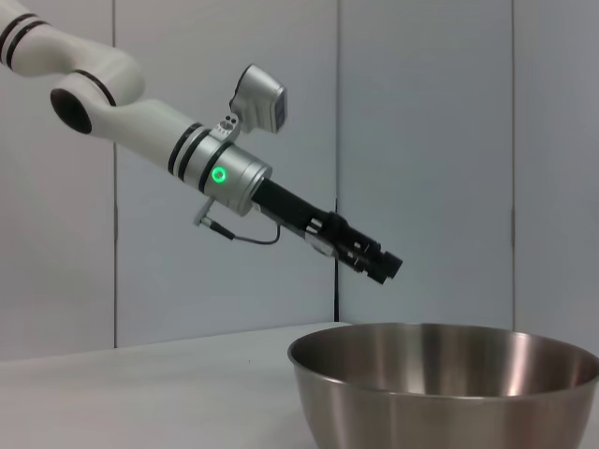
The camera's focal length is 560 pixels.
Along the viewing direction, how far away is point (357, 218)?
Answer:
In this image, the depth of point (357, 218) is roughly 101.7 centimetres.
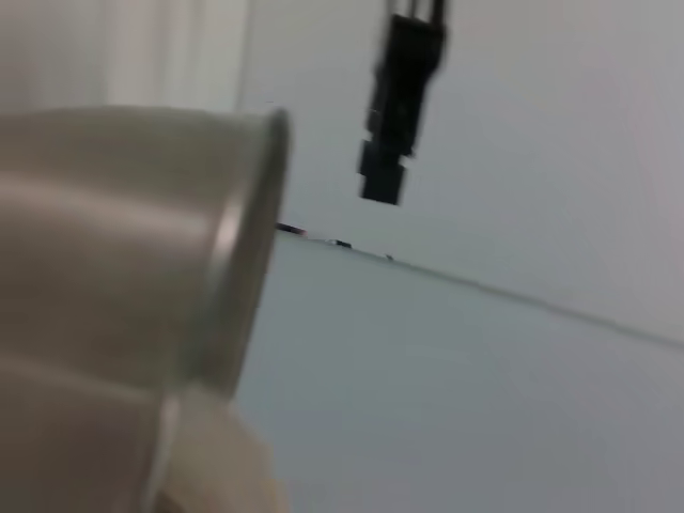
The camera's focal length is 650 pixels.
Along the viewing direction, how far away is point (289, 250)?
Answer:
In this image, the depth of point (289, 250) is roughly 77.7 centimetres.
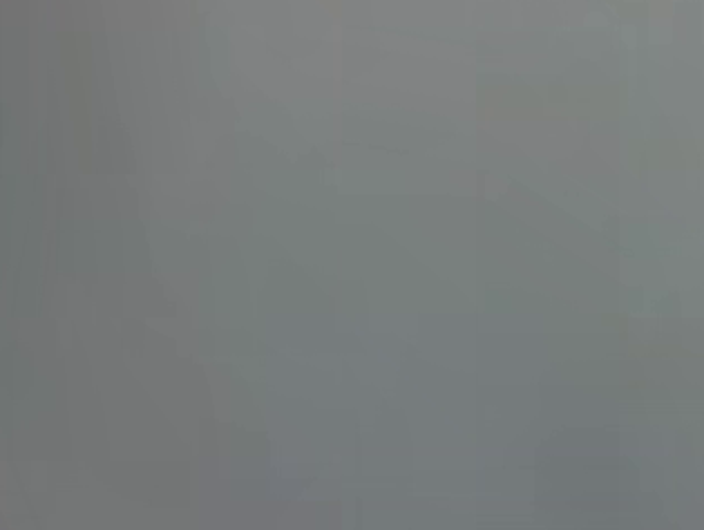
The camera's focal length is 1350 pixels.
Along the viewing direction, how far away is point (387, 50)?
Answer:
In this image, the depth of point (387, 50) is roughly 41.6 centimetres.
